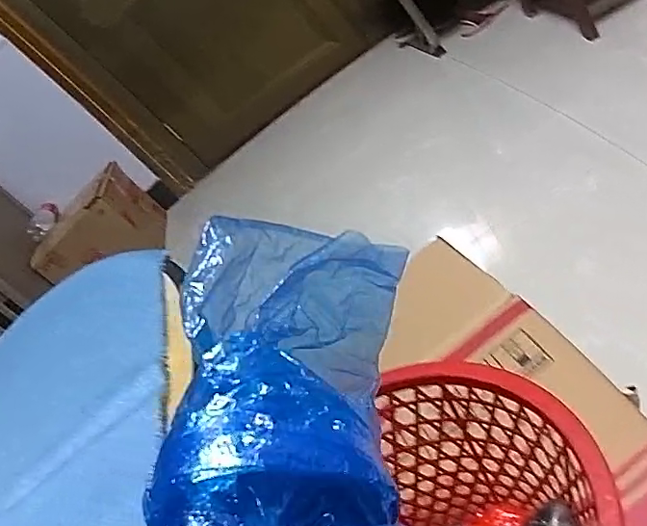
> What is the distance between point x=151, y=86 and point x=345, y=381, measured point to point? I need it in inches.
Approx. 106 in.
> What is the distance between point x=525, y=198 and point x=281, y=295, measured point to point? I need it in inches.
Approx. 51 in.
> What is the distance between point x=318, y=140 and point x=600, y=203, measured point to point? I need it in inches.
Approx. 50 in.
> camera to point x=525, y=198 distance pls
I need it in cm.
Approx. 131 cm.
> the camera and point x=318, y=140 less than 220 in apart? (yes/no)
Yes.
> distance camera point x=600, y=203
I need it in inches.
Approx. 45 in.
